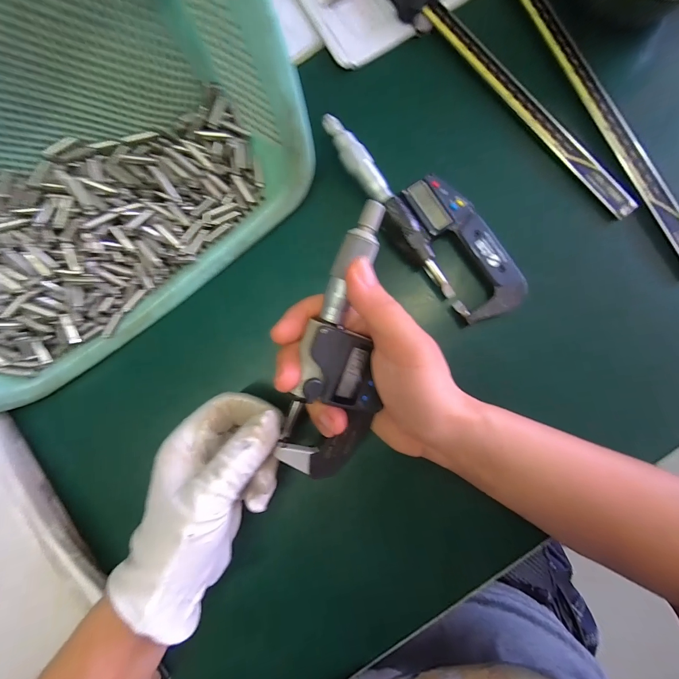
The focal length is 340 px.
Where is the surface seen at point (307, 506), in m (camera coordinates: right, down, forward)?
(-0.024, 0.126, 0.253)

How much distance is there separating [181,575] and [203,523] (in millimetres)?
30

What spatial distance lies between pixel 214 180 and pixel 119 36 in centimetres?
8.3

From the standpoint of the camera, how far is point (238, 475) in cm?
17.3

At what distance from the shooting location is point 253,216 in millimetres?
247

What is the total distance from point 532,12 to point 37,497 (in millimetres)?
497

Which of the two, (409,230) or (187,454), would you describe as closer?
(187,454)

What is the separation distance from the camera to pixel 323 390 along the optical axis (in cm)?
18.4

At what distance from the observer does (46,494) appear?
0.803 feet

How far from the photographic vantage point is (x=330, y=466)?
209 mm

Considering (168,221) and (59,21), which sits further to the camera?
(168,221)

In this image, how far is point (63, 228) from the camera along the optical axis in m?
0.220

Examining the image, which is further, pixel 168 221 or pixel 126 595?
pixel 168 221

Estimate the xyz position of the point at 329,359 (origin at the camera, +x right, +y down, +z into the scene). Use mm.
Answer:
(-5, 11, 180)

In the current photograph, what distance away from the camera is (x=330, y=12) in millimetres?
256

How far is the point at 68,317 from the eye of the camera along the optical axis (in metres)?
0.238

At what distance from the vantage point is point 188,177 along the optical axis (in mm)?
232

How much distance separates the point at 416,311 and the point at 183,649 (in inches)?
11.76

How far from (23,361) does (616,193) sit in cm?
44.0

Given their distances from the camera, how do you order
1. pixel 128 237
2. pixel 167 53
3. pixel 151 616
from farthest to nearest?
1. pixel 128 237
2. pixel 167 53
3. pixel 151 616

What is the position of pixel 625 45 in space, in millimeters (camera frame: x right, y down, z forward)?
(225, -231, 264)

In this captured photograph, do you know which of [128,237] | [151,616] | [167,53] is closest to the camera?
[151,616]

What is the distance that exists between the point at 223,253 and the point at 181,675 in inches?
11.83
